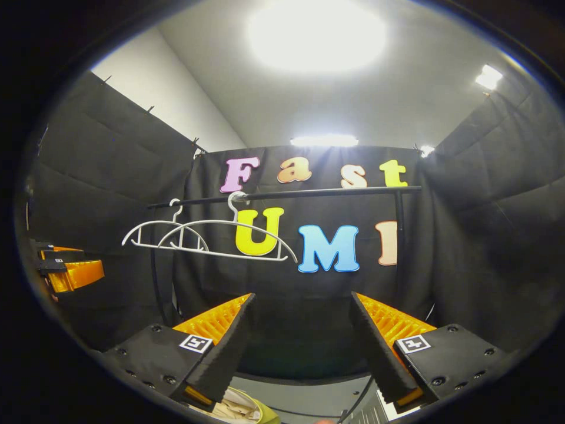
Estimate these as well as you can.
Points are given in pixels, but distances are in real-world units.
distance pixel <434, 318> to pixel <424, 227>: 28 inches
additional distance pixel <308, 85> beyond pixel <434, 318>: 39 inches
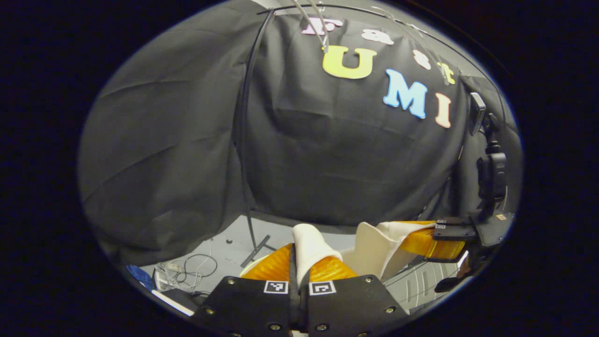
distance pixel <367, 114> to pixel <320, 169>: 19 inches
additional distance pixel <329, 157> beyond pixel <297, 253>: 31 inches
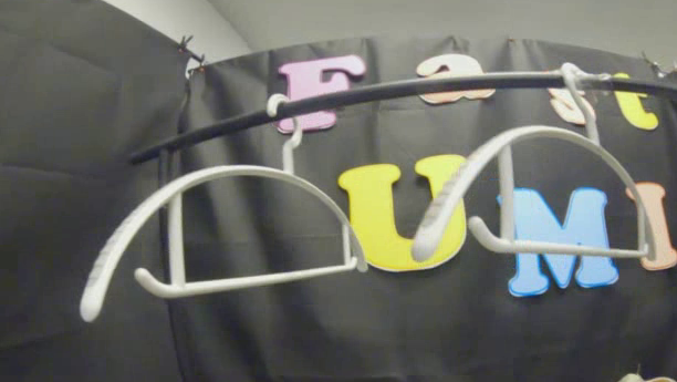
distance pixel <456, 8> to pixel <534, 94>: 65 inches
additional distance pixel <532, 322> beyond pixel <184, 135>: 15 inches
